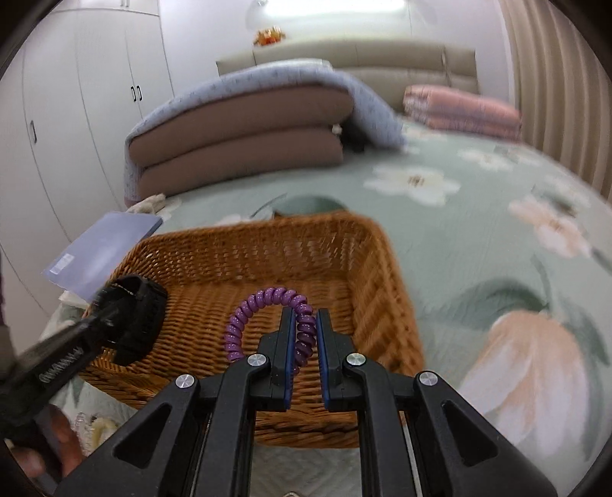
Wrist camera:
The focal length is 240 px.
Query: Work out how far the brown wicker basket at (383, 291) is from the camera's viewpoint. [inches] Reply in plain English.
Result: Measured from the camera, the brown wicker basket at (383, 291) is 5.9 inches away.
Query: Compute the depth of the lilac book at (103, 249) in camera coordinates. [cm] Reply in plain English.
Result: The depth of the lilac book at (103, 249) is 32.7 centimeters.
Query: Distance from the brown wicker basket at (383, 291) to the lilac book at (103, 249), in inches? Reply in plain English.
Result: Between the lilac book at (103, 249) and the brown wicker basket at (383, 291), the distance is 18.6 inches.
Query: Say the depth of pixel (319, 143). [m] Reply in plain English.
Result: From the lens, pixel (319, 143) is about 0.507 meters away.
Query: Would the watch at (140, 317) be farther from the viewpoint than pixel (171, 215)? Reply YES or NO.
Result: NO
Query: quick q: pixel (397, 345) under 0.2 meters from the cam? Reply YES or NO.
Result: YES
